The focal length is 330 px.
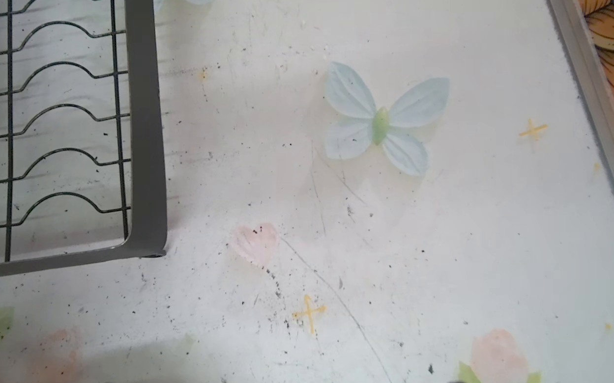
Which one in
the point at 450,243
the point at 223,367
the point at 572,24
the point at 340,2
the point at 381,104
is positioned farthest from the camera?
the point at 572,24

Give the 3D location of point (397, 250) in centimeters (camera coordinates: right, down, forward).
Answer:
(7.0, 4.5, 26.2)

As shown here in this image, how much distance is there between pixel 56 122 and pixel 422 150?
1.021ft

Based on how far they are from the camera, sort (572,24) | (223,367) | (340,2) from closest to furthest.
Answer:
(223,367) < (340,2) < (572,24)

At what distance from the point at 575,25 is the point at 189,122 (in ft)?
1.260

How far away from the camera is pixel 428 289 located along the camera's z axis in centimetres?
25.6

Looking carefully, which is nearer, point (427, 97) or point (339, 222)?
point (339, 222)

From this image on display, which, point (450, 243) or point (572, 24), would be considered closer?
point (450, 243)

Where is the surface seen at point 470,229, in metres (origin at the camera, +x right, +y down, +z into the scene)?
(0.127, 0.029, 0.269)

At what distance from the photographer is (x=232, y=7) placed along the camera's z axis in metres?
0.310

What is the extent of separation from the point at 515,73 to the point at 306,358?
28.1cm

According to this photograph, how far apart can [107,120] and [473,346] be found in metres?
0.339

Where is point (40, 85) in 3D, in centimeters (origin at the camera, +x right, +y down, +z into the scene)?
(-23.3, -8.6, 27.7)

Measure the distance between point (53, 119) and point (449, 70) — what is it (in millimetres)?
343

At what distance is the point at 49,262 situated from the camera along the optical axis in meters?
0.211

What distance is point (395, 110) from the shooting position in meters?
0.290

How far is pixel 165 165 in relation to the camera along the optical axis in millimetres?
271

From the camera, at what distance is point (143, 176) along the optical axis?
0.207m

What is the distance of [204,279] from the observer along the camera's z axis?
25.2cm

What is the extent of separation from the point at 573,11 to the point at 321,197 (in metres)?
0.323

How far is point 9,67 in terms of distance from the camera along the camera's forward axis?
10.70 inches

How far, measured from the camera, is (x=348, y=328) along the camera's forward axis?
247 millimetres

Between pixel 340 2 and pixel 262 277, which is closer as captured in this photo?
pixel 262 277
